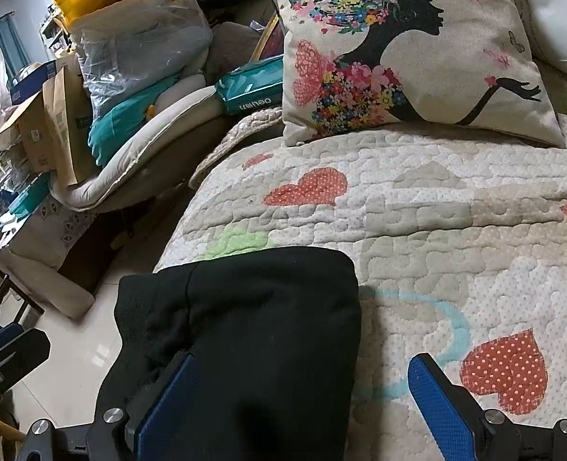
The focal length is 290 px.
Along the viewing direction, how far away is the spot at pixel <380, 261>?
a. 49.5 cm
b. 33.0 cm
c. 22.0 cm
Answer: c
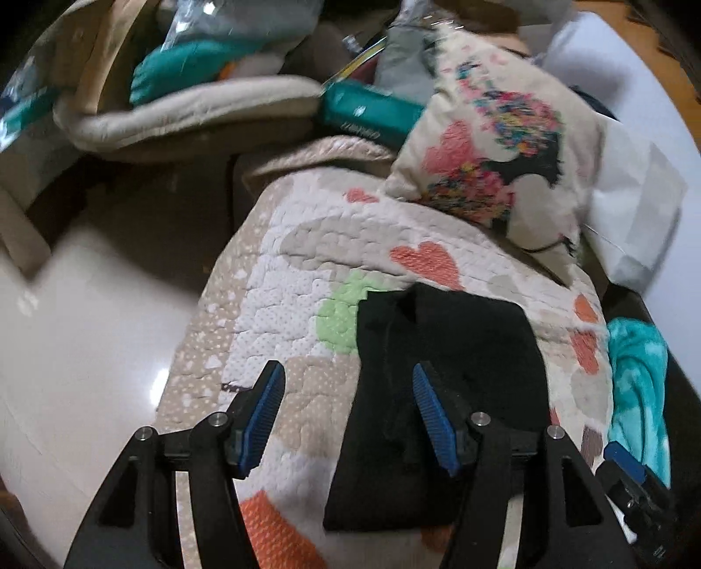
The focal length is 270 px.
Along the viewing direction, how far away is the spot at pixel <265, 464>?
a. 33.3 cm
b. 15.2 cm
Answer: b
